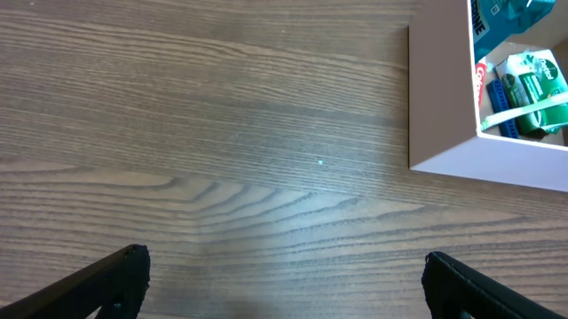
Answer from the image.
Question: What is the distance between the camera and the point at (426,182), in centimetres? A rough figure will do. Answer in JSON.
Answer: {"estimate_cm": 30}

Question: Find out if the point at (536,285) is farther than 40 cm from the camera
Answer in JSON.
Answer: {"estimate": false}

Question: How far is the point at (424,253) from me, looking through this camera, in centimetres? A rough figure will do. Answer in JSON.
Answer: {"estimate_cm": 28}

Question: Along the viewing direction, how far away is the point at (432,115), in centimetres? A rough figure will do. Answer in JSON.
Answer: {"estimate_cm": 26}

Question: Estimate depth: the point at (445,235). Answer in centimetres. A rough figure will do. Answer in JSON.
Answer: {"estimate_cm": 28}

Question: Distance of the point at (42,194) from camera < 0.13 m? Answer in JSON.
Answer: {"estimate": false}

